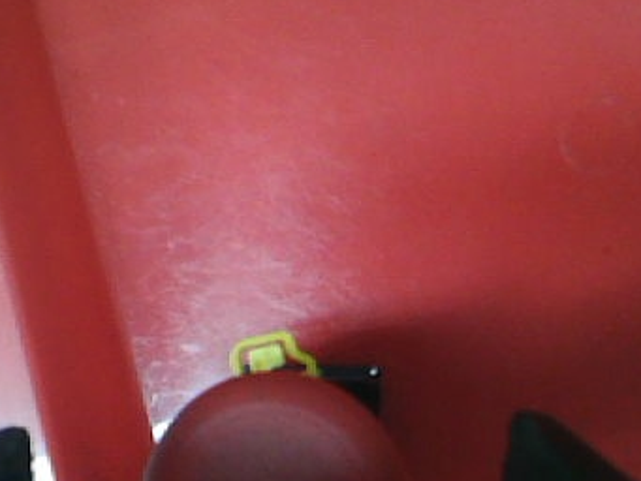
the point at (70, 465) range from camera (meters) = 0.178
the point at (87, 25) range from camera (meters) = 0.214
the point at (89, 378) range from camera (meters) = 0.191
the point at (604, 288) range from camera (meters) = 0.200
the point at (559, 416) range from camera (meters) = 0.198
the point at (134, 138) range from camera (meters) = 0.211
